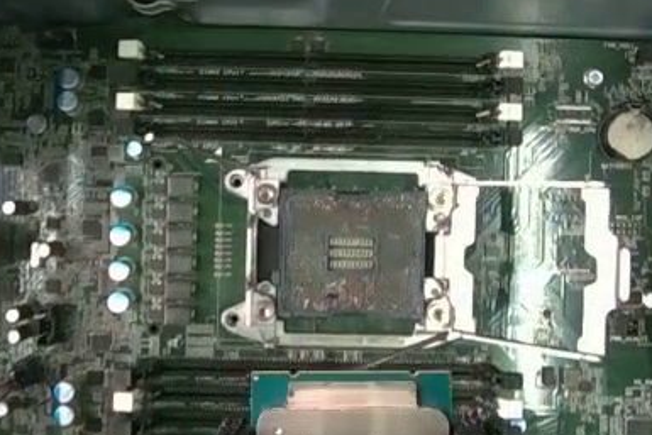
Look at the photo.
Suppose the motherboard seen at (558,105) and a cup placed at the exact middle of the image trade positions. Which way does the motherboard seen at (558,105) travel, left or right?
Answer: Left
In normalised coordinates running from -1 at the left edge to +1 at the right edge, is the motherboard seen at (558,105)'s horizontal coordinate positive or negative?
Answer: Positive
